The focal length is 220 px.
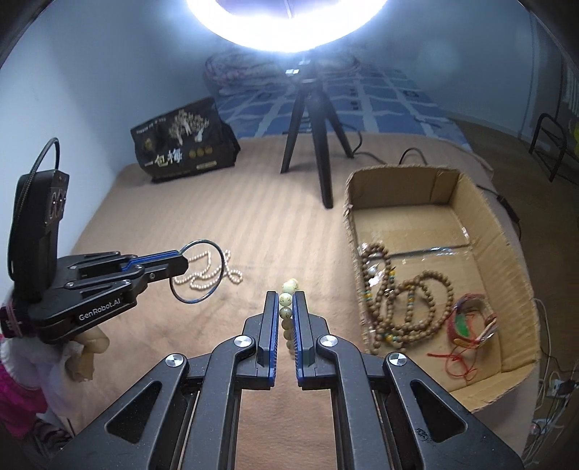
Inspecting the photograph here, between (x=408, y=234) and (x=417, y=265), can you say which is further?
(x=408, y=234)

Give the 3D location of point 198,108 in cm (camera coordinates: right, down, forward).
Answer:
(-16.2, -24.7, 34.2)

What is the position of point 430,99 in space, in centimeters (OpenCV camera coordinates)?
(53.2, -51.4, 55.9)

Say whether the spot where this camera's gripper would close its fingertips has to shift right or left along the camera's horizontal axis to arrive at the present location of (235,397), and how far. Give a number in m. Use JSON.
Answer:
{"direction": "left", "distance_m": 0.017}

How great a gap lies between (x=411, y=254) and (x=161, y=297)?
323 millimetres

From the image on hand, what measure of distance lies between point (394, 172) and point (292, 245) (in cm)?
15.8

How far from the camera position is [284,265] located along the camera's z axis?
261mm

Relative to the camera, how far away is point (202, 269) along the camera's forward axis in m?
0.283

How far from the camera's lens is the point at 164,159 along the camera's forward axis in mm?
412

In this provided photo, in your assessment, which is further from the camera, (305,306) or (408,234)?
(408,234)

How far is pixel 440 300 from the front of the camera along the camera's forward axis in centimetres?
18.5

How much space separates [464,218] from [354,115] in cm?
42.2

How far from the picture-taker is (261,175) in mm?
386

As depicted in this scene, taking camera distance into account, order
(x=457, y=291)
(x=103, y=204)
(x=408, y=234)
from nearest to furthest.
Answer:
(x=457, y=291)
(x=408, y=234)
(x=103, y=204)

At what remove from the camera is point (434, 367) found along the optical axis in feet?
0.482

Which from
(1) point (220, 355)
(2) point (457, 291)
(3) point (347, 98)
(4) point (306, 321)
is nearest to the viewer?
(1) point (220, 355)

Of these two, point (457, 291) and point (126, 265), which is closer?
point (126, 265)

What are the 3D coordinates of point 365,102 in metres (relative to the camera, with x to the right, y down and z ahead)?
(0.251, -0.432, 0.565)

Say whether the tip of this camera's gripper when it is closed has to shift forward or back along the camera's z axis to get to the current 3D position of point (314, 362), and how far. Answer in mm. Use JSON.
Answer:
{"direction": "back", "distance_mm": 57}

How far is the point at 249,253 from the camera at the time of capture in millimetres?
282

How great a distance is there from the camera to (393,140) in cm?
37.8

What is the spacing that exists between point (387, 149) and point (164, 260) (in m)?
0.397

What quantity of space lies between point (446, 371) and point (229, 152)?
18.86 inches

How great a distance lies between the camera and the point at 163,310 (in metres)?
0.254

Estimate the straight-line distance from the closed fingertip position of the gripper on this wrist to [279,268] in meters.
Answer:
0.131

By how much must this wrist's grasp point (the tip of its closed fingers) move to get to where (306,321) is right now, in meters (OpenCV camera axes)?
(0.008, -0.001, -0.037)

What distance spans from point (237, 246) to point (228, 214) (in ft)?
0.232
